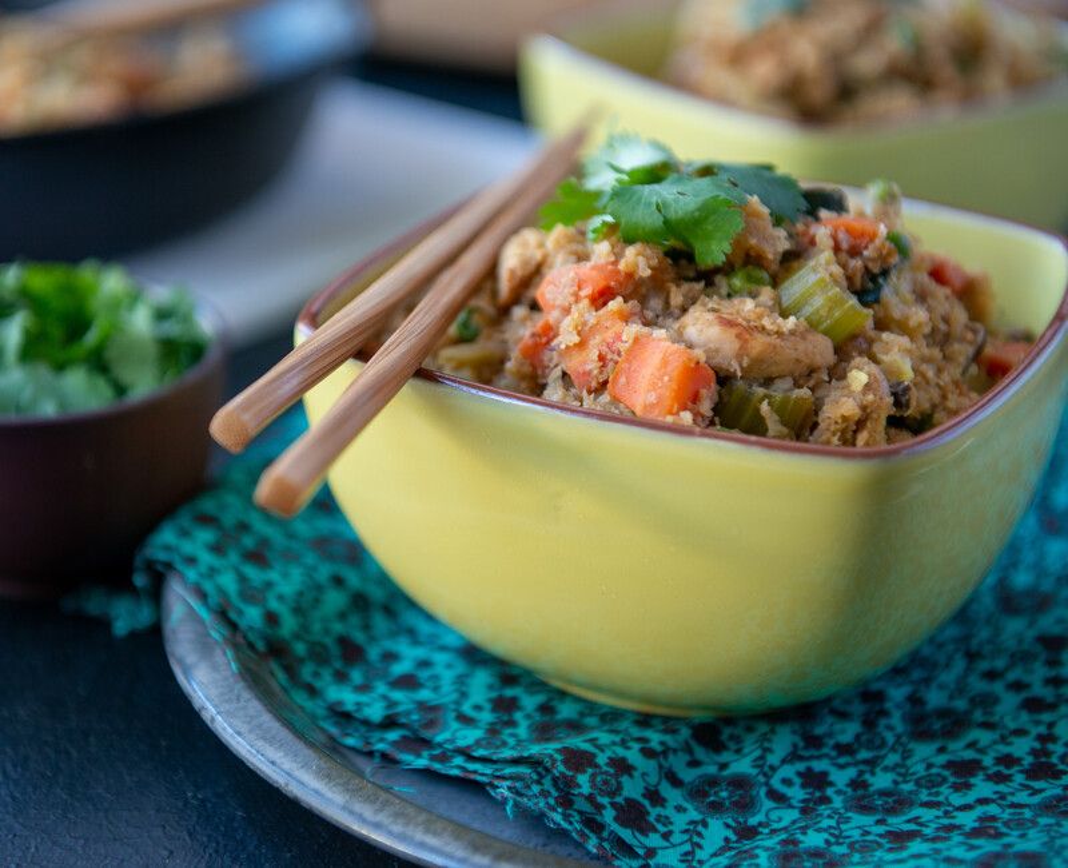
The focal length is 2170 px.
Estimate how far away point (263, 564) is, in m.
0.48
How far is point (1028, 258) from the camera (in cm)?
47.5
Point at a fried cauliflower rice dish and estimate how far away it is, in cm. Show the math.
Pixel: (733, 306)
Endpoints: (487, 279), (1027, 343)
Size in pixels = √((1027 - 487)² + (343 - 279)²) = 544 px
True size ≈ 10.6 cm
Depth = focal length · true size / size in pixels = 2170 · 10.6 / 544 = 42.3 cm
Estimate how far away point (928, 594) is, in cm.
40.9
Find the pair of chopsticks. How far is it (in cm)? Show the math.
Pixel: (369, 315)
Endpoints: (256, 502), (585, 123)
Size in pixels = √((585 - 256)² + (502 - 123)²) = 502 px
True size ≈ 9.5 cm
Depth = focal length · true size / size in pixels = 2170 · 9.5 / 502 = 41.1 cm
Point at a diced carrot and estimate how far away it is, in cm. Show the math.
Pixel: (660, 378)
Endpoints: (612, 377), (714, 379)
Size in pixels = √((714 - 612)² + (379 - 377)²) = 102 px
True size ≈ 1.9 cm
Depth = focal length · true size / size in pixels = 2170 · 1.9 / 102 = 40.4 cm
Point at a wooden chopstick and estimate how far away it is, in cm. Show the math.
Pixel: (407, 341)
Endpoints: (269, 509), (586, 127)
Size in pixels = √((586 - 269)² + (509 - 127)²) = 496 px
True size ≈ 9.2 cm
Depth = focal length · true size / size in pixels = 2170 · 9.2 / 496 = 40.2 cm
